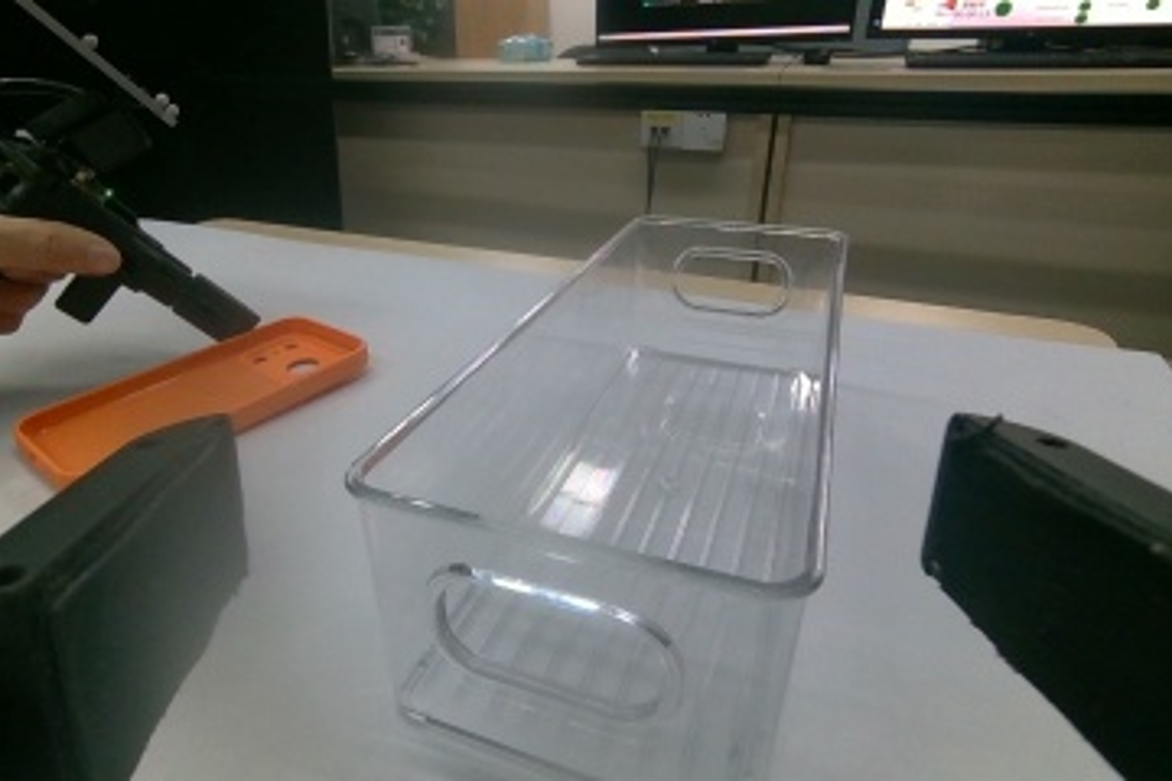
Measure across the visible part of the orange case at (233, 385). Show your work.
Real span ~ 16.0 cm
Opposite edges: (32, 461), (358, 339)
Apparent span = sqrt((358 - 32)**2 + (461 - 339)**2) = 348 px
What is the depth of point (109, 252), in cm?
32.3
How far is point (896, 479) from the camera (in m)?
0.277
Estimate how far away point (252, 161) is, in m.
1.473
